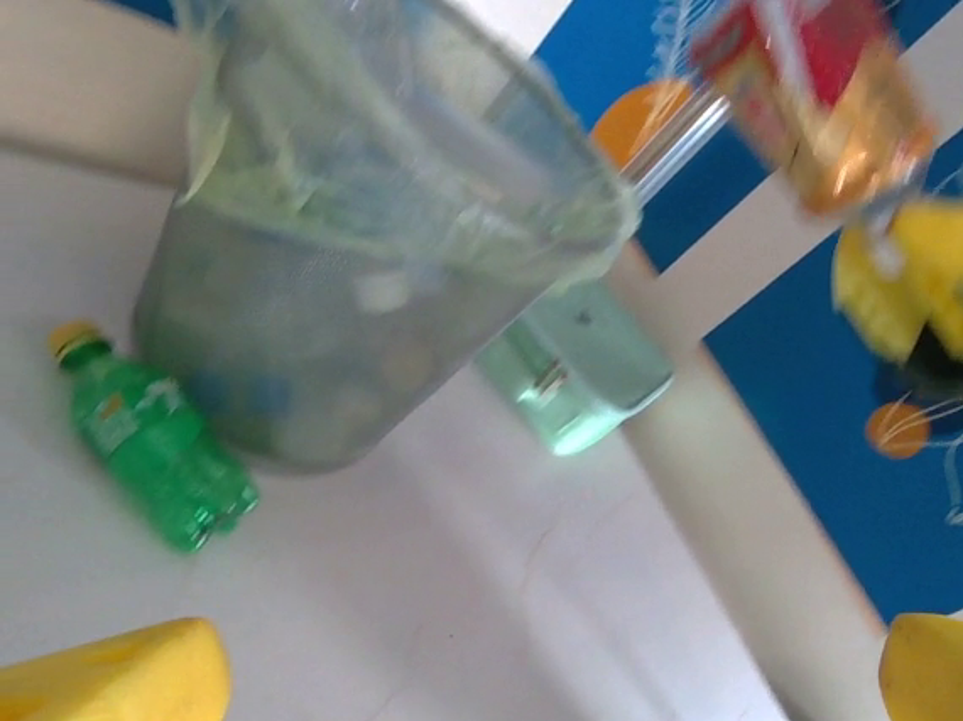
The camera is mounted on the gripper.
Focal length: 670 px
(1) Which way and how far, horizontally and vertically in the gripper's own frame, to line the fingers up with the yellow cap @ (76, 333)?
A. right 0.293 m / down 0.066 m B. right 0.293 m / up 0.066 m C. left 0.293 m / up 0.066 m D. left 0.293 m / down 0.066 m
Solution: D. left 0.293 m / down 0.066 m
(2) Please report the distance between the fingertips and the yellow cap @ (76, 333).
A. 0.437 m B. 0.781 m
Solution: A. 0.437 m
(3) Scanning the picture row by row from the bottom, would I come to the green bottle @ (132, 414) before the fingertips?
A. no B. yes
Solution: A. no
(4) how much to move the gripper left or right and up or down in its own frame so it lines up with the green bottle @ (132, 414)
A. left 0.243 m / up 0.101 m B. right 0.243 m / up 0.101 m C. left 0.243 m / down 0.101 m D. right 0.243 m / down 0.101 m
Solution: C. left 0.243 m / down 0.101 m
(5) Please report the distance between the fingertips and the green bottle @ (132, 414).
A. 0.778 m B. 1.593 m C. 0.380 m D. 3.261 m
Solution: C. 0.380 m
